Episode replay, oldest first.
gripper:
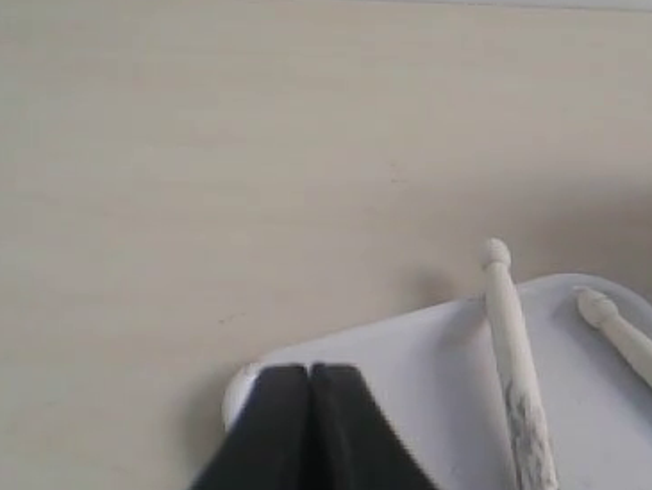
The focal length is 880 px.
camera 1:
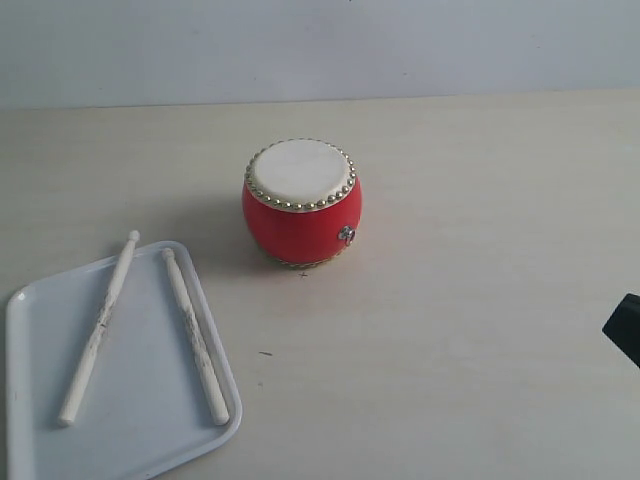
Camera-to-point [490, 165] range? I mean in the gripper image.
490 mm
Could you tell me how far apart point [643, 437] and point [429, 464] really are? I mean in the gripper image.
84 mm
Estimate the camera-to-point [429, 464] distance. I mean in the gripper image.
323 mm
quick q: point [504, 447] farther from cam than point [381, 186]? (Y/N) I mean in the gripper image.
N
